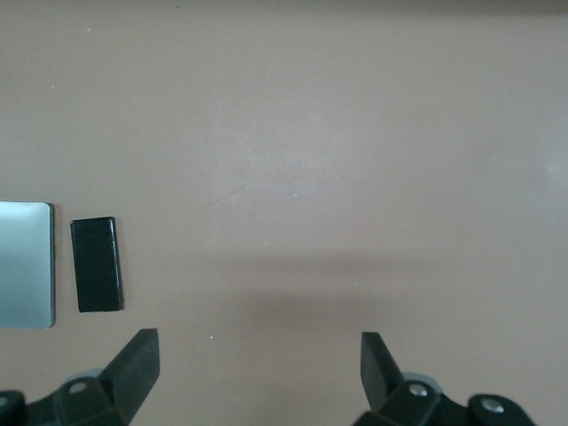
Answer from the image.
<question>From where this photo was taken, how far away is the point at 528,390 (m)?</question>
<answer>Around 0.57 meters.</answer>
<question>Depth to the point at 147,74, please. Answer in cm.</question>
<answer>Around 56 centimeters.</answer>
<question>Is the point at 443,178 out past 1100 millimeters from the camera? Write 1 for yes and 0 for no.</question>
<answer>0</answer>
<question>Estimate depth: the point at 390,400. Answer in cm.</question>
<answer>Around 10 centimeters.</answer>
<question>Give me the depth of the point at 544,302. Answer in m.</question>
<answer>Around 0.56 meters.</answer>
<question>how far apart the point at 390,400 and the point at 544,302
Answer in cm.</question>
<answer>Around 61 centimeters.</answer>
